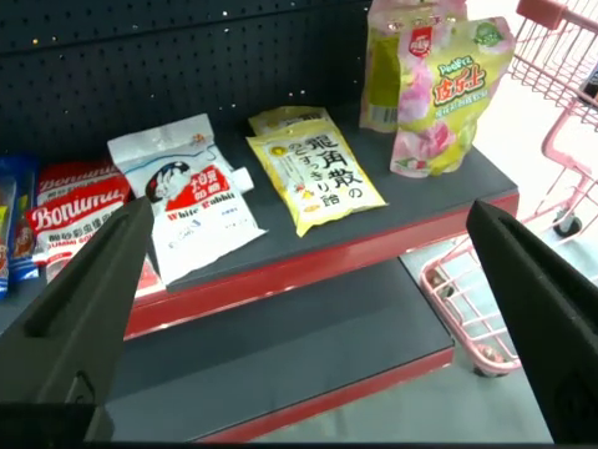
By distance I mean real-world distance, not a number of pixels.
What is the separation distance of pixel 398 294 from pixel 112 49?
72.0 cm

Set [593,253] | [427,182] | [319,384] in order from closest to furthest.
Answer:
1. [427,182]
2. [319,384]
3. [593,253]

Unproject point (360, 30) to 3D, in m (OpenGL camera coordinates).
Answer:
(0.095, 0.301, -0.643)

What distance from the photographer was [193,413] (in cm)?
73.2

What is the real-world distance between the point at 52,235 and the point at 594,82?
0.705 m

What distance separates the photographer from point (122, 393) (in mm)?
743

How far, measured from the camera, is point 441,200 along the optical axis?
57.9cm

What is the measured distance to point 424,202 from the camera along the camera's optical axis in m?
0.574

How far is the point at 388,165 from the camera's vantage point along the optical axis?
61.9 centimetres

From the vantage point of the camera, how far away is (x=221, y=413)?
0.736 metres

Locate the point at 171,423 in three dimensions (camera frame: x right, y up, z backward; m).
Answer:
(-0.230, -0.359, -0.718)

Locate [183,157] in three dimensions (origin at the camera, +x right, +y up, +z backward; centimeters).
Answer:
(-15.3, 8.8, -53.6)

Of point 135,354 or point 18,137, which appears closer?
point 18,137

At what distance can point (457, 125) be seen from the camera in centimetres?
56.2

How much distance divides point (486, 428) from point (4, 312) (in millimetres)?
899

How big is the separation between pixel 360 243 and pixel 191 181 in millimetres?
230

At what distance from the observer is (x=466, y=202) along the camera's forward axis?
578 millimetres

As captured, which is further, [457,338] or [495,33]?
[457,338]

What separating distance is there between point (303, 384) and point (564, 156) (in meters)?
0.723

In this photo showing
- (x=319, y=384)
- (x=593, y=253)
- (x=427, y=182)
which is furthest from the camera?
(x=593, y=253)

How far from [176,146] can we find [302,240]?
8.48 inches

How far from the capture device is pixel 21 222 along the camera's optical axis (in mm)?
491

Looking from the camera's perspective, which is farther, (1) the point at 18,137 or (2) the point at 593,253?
(2) the point at 593,253
